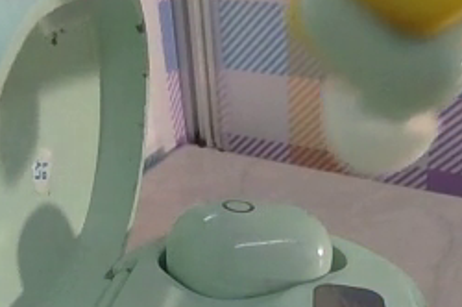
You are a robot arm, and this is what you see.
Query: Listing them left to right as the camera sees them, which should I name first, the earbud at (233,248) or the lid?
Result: the lid
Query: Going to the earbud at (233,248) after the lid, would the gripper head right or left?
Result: right
